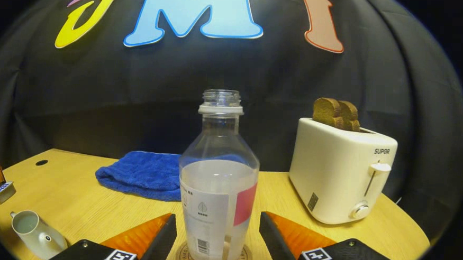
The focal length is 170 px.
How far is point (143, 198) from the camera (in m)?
0.270
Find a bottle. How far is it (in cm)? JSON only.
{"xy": [218, 161], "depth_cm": 9.4}
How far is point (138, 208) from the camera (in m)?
0.240
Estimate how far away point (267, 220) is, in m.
0.124
